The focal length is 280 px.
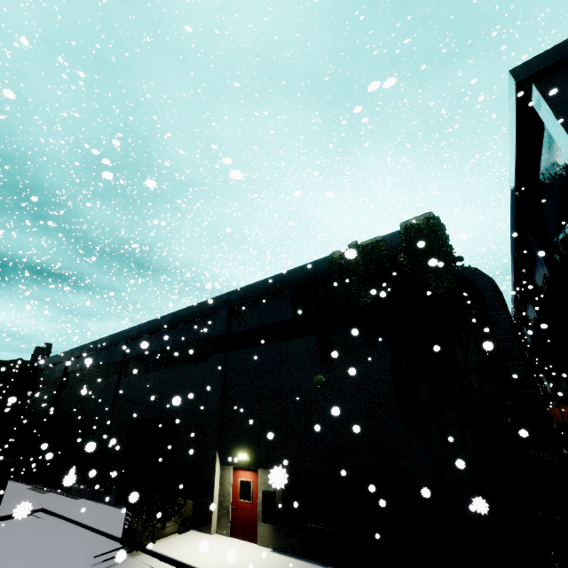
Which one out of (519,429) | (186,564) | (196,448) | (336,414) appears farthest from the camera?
(196,448)

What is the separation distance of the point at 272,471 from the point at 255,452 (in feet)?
38.2

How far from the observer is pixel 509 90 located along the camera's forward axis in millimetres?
11055

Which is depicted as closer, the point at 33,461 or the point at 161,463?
the point at 161,463

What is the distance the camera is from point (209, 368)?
1543 cm

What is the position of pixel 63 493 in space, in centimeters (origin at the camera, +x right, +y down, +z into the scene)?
(-1531, 1457, 1972)

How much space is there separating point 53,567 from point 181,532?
13.9 ft

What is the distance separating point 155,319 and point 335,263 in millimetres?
14098

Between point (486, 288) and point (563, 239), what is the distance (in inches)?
96.9

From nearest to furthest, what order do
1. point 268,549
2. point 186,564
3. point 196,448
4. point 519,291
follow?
point 186,564 → point 268,549 → point 196,448 → point 519,291

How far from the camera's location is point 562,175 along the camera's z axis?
1173 centimetres

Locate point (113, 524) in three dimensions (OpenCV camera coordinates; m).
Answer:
(-7.95, 11.17, 13.22)

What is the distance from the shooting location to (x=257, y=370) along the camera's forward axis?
527 inches

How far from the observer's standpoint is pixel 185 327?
1805cm

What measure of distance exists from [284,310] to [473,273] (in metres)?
7.82

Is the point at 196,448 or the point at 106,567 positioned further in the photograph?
the point at 196,448

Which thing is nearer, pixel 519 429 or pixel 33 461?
pixel 519 429

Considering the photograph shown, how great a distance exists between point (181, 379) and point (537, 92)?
20.5 meters

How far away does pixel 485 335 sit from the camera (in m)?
9.66

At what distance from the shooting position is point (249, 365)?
13797 mm

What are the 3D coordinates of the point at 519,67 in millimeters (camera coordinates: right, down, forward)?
(8576, -7897, 10336)

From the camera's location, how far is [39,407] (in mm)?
28016

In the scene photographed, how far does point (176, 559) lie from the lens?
9609mm
